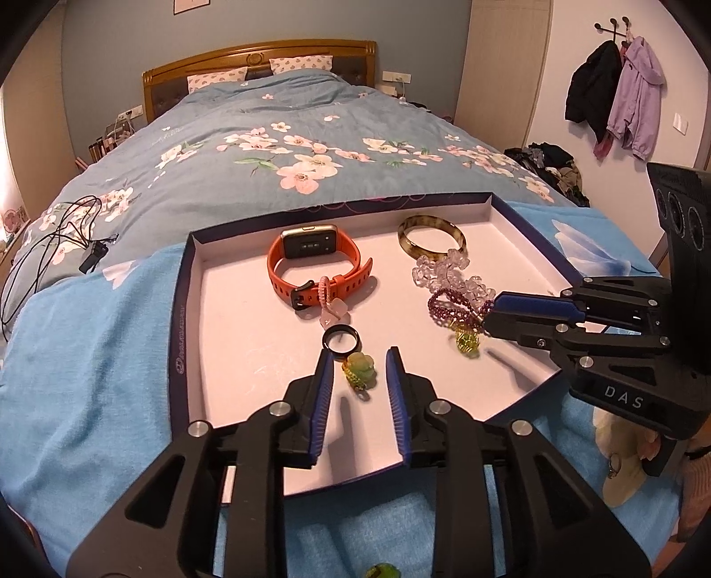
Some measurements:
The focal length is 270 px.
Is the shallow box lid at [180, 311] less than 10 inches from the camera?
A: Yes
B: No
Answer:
A
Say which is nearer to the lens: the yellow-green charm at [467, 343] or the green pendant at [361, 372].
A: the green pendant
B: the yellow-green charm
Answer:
A
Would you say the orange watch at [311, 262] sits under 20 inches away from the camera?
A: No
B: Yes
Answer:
B
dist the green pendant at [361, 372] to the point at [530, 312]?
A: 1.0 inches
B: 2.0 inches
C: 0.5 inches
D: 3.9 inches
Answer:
D
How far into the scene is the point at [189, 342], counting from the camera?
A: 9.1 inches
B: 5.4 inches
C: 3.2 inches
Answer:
B
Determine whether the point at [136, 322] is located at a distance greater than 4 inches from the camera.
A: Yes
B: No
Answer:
A
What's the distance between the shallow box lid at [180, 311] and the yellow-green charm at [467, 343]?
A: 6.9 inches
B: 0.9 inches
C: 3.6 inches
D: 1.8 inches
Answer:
A
